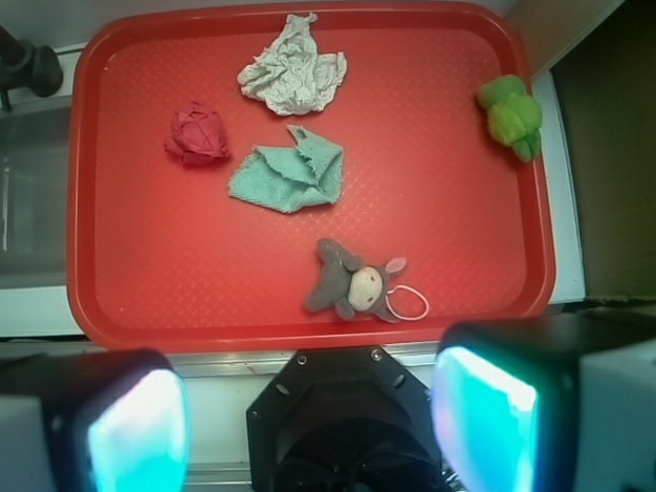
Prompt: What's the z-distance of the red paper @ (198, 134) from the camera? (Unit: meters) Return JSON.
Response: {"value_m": 0.25}

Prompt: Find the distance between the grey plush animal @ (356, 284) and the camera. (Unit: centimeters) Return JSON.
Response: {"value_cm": 25}

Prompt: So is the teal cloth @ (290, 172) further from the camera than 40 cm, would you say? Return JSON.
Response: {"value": false}

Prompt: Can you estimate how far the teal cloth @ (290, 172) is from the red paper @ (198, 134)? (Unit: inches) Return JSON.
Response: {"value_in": 3}

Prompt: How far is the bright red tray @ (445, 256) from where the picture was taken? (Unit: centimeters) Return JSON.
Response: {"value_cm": 28}

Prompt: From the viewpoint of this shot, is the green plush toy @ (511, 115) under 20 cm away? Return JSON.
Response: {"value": false}

